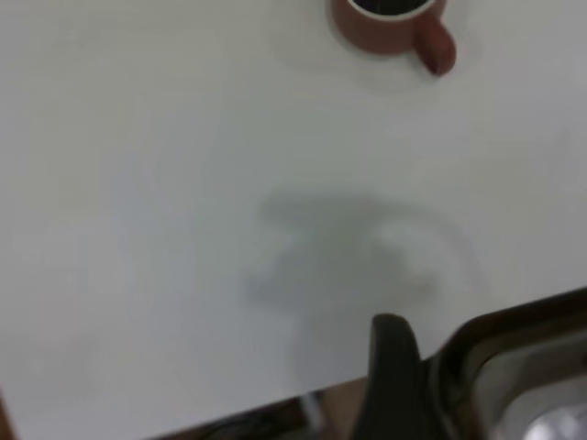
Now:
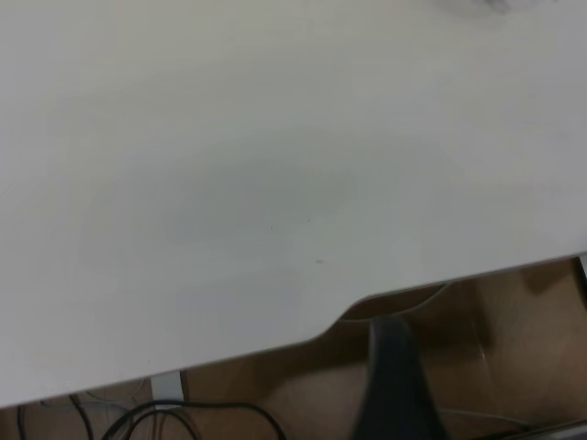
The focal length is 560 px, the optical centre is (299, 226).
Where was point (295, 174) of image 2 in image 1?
[392, 204]
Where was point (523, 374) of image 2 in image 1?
out of view
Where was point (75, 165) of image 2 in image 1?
[184, 216]
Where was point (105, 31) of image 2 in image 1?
[182, 68]
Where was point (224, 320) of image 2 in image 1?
[342, 349]
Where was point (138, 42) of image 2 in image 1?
[217, 76]
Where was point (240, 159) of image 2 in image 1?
[336, 194]
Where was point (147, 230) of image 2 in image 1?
[260, 273]
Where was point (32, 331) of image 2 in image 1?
[182, 369]
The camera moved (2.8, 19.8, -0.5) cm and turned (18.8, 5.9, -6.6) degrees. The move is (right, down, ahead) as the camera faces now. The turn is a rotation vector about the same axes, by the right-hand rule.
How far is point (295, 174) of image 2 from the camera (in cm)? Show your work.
Match in image 1: (392, 204)
Lens distortion: small
Corrected for the turn = (392, 204) rotated by (-18.8, -5.9, 6.6) degrees = (327, 399)
Parallax in y = 399 - 174 = 225 px
Pixels from centre = 399 - 226 = 173 px
Depth = (focal length * move down - pixels from centre * move ahead) / parallax = (560 * 19.8 - 173 * (-0.5)) / 225 = (11088 - (-86.5)) / 225 = 11174.5 / 225 = 49.7 cm
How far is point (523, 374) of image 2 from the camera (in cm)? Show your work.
Match in image 1: out of view, so can't triangulate
Estimated depth: about 131.8 cm
